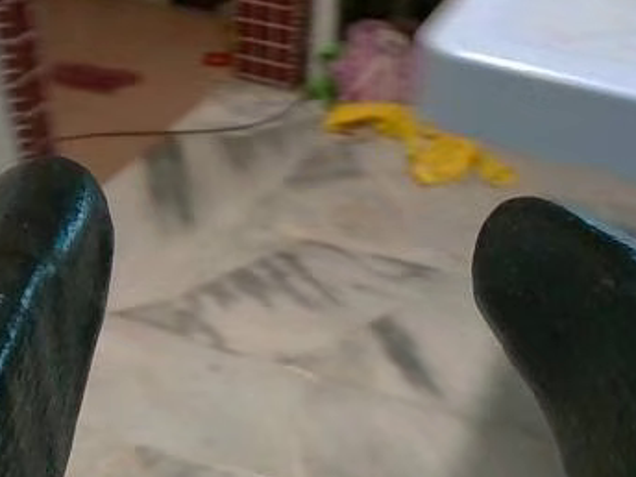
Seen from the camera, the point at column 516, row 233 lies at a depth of 10.3 cm.
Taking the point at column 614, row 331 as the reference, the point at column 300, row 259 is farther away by 121.6 cm.
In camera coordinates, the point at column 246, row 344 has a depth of 113.9 cm.
